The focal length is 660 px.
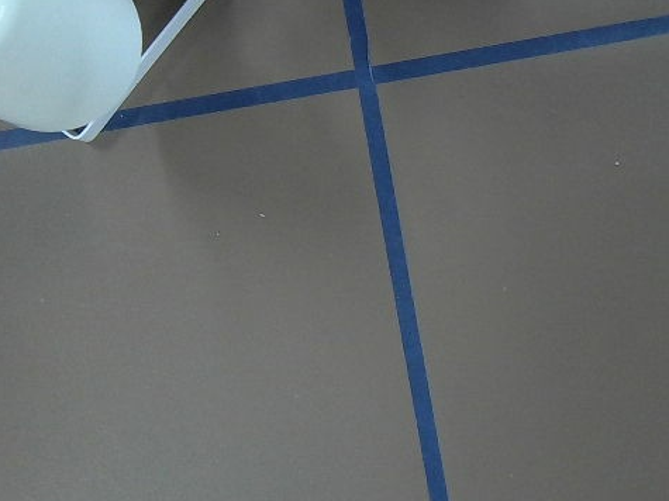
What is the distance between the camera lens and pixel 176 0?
35.2 centimetres

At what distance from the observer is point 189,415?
369mm

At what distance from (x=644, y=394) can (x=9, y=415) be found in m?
0.349

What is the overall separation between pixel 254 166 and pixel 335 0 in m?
0.100

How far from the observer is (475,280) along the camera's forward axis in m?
0.355

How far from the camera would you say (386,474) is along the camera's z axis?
36.5cm

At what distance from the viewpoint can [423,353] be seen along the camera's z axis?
0.359m

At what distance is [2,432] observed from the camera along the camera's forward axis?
376mm

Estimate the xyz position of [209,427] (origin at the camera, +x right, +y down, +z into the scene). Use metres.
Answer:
(-0.068, 0.097, 0.369)

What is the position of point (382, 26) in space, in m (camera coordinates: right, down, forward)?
(0.026, -0.121, 0.348)

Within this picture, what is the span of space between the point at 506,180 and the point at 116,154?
212mm

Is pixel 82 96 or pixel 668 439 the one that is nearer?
pixel 82 96

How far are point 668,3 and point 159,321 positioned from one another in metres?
0.325

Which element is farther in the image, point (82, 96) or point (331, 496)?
point (331, 496)

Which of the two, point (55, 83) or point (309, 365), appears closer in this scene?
point (55, 83)

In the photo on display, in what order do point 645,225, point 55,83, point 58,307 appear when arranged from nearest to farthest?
1. point 55,83
2. point 645,225
3. point 58,307

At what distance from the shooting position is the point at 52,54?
224 mm

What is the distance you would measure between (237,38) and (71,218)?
13.3 cm

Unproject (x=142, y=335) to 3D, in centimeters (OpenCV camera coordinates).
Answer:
(-10.4, 4.6, 36.8)

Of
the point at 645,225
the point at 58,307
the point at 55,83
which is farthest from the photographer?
the point at 58,307

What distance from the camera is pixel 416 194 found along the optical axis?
1.159 ft

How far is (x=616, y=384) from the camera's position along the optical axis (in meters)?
0.354

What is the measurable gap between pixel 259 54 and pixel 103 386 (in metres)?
0.200
